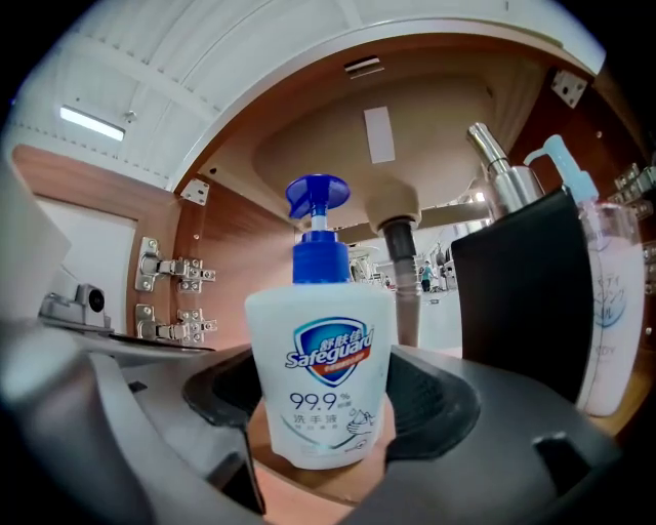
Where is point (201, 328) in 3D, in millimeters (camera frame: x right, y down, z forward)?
(-177, 82, 176)

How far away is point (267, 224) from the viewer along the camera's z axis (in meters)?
0.342

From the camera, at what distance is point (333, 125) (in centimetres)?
12.8

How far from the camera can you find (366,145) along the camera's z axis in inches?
5.21

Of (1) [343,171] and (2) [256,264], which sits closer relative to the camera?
(1) [343,171]

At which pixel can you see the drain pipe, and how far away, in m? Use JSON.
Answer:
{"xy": [401, 256], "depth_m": 0.180}

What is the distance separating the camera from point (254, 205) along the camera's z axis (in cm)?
31.0

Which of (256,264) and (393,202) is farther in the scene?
(256,264)

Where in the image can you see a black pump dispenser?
(523, 298)

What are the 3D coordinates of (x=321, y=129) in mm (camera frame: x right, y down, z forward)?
(-6, -151, 132)

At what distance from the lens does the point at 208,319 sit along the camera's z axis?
19.1 centimetres

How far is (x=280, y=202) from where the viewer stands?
0.329m

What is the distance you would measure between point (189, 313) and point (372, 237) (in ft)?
1.306

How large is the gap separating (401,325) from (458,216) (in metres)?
0.314

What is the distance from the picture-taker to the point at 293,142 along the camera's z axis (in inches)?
5.90

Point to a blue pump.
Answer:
(322, 260)

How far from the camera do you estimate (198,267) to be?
0.190 metres

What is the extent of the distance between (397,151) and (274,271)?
0.315 m

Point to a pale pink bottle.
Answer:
(615,307)

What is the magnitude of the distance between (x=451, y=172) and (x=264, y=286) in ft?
1.204

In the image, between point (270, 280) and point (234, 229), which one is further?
point (270, 280)
